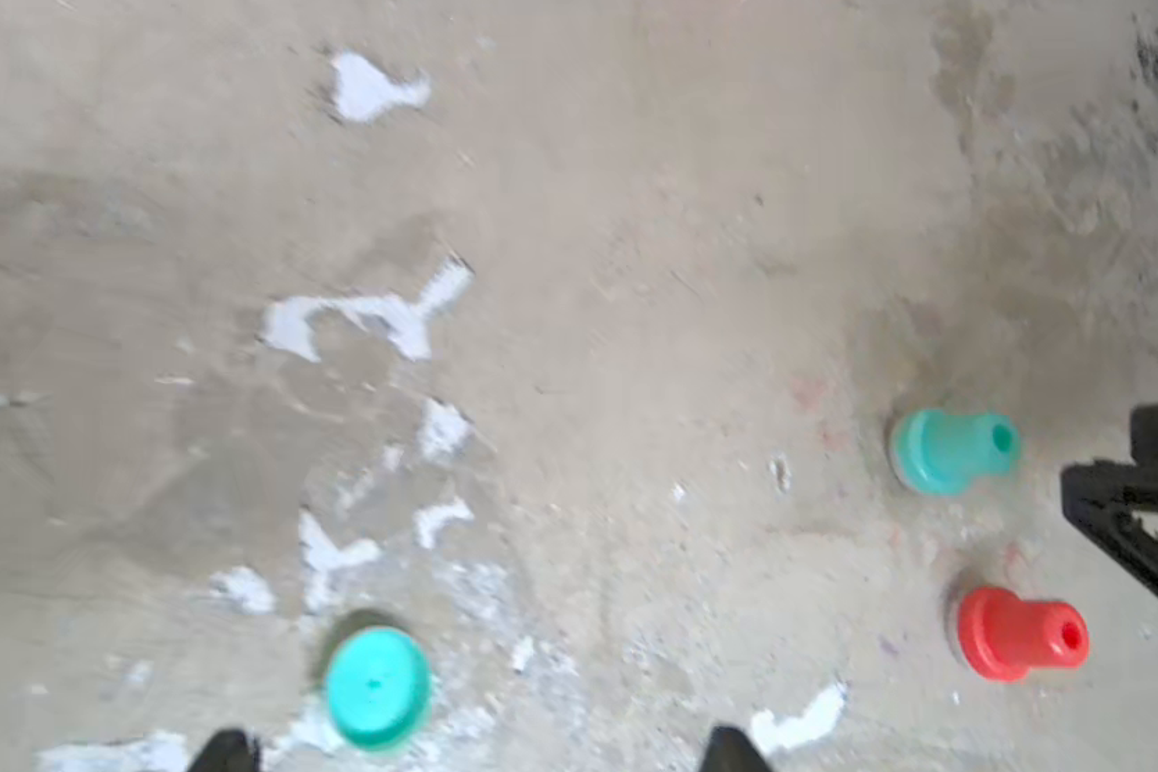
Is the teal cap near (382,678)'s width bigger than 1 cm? yes
